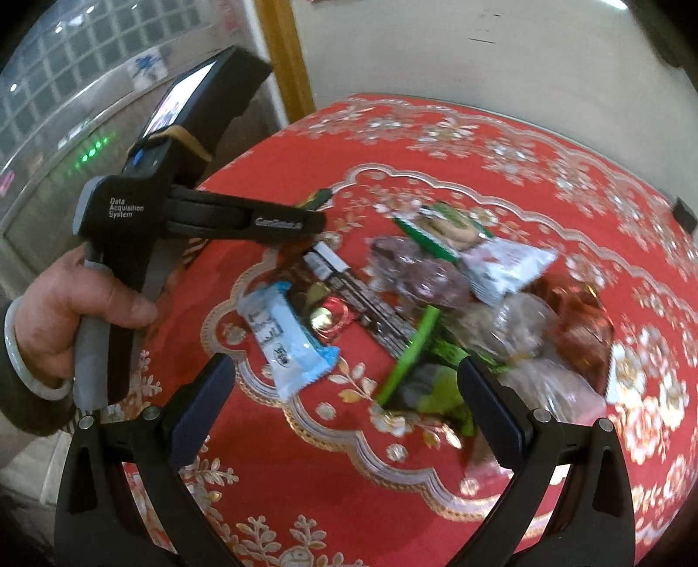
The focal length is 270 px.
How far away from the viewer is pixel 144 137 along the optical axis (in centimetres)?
9.1

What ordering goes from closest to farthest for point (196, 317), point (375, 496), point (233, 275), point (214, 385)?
1. point (214, 385)
2. point (375, 496)
3. point (196, 317)
4. point (233, 275)

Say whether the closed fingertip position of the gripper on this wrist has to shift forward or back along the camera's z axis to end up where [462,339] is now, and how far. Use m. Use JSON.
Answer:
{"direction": "forward", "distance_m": 0.023}

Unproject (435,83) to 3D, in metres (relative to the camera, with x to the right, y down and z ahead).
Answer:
(0.191, -0.433, 0.433)

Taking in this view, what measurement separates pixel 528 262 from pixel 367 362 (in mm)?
128

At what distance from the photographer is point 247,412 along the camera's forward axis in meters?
0.160

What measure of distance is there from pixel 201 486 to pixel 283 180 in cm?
33.5

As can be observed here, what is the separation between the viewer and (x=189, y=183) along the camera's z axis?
0.113m

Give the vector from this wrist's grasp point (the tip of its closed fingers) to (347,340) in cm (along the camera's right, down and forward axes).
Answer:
(0.0, 0.1, 5.3)

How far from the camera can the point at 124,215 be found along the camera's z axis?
0.275 feet

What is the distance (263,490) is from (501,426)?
0.477 ft

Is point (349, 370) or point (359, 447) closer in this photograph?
point (359, 447)

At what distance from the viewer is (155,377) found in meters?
0.184

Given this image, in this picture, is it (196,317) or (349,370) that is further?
(196,317)

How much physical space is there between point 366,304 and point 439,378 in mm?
81

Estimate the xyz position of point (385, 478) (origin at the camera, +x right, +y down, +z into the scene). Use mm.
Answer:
(23, 112, 126)

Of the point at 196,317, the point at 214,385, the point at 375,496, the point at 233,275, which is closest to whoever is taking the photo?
the point at 214,385

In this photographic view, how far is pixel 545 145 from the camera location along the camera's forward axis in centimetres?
30.6

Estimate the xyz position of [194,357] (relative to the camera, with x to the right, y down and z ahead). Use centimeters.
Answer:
(-12.4, 5.9, 19.0)

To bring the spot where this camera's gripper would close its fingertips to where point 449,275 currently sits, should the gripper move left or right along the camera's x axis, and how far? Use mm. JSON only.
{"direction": "right", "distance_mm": 60}

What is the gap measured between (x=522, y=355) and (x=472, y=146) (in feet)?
1.015

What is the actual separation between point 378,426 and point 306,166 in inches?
12.33

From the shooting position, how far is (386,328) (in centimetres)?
17.9

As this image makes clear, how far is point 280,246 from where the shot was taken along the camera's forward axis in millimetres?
246

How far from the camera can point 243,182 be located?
33.7 centimetres

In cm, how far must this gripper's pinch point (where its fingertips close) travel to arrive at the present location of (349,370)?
4.4

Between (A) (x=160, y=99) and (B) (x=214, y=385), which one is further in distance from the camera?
(A) (x=160, y=99)
